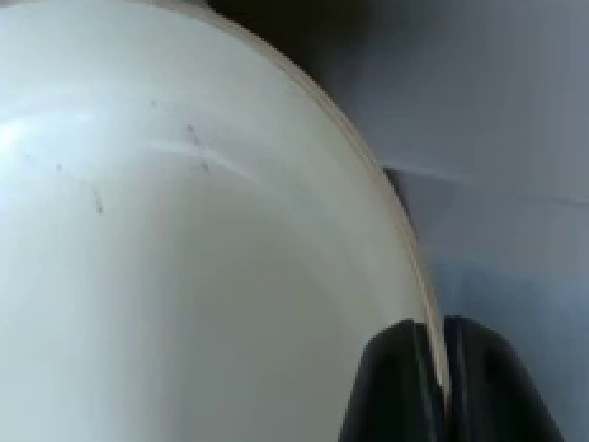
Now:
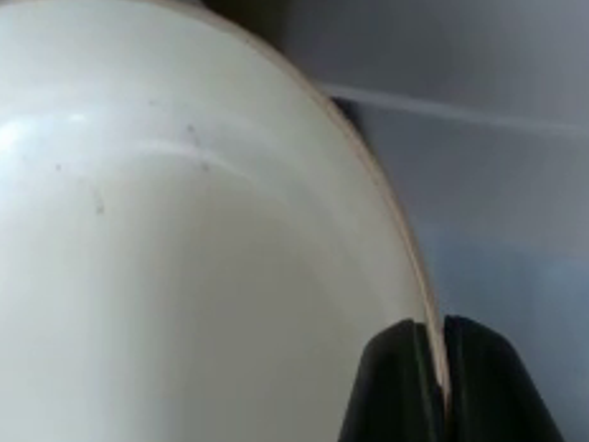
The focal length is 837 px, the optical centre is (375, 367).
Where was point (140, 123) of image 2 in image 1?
moved
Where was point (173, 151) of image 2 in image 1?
moved
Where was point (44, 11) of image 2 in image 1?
moved
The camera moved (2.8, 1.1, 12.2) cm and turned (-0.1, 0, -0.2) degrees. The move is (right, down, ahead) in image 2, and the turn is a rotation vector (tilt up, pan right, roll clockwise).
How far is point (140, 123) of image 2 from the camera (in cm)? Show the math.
Match in image 1: it moved, so can't triangulate
Depth by eye ≈ 17.1 cm
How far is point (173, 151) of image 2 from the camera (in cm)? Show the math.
Match in image 1: it moved, so can't triangulate
Depth by eye ≈ 17.2 cm
